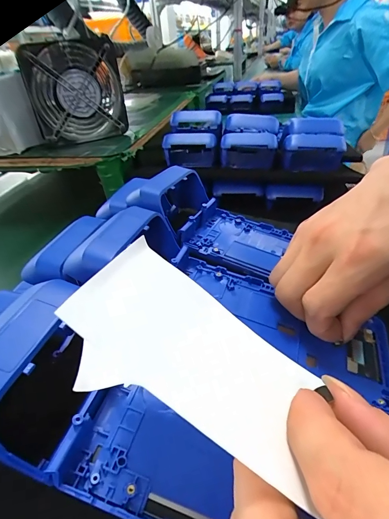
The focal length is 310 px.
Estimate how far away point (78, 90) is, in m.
0.497
